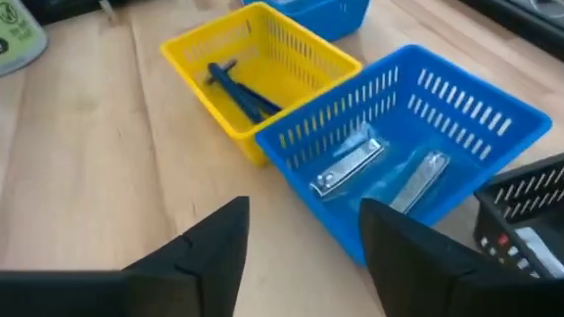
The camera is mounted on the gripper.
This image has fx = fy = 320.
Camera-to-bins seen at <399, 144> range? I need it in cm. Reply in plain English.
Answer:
It's roughly 26.2 cm from the lens.
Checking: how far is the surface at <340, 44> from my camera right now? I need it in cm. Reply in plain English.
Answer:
It's 35.4 cm away.
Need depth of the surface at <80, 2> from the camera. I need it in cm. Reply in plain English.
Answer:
The surface at <80, 2> sits about 45.5 cm away.
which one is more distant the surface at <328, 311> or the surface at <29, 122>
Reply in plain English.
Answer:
The farther one is the surface at <29, 122>.
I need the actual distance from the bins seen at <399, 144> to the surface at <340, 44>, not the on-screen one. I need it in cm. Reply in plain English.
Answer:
Straight line: 15.1 cm.
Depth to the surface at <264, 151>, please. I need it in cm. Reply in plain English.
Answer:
Somewhere near 20.3 cm.
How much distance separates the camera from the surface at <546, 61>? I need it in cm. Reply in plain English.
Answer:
The depth is 30.3 cm.
